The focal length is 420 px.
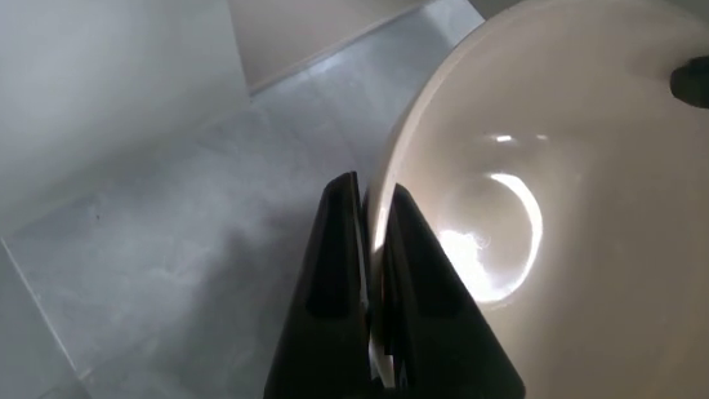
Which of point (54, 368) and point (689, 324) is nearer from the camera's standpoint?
point (689, 324)

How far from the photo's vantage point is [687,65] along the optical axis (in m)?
0.129

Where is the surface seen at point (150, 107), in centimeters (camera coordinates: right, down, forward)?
(-21.3, -9.5, 42.6)

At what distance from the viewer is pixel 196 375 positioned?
664 millimetres

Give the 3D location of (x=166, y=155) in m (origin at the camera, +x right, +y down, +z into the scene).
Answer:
(-0.311, -0.072, 0.677)

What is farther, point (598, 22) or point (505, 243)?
point (505, 243)

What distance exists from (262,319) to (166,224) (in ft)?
0.733

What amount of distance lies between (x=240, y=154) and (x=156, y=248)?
0.677 ft

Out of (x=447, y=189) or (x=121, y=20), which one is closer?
(x=447, y=189)

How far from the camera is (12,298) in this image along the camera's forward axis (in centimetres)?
57.4

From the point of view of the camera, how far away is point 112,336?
64.1 cm

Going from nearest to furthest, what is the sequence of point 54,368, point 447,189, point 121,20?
point 447,189 < point 121,20 < point 54,368

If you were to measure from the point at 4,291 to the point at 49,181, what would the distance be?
0.827ft

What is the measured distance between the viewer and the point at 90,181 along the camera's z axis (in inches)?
20.54

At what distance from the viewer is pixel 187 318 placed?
0.666 meters

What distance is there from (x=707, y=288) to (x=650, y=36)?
86 mm

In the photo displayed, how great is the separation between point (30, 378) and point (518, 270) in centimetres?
65.8

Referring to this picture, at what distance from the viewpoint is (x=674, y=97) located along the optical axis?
13.9cm

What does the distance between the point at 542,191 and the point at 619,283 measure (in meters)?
0.043

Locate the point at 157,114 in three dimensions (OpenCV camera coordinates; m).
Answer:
(-0.217, -0.094, 0.452)

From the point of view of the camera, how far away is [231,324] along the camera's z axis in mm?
680

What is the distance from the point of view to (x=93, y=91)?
1.105ft

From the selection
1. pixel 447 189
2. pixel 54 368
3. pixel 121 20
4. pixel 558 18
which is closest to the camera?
pixel 558 18
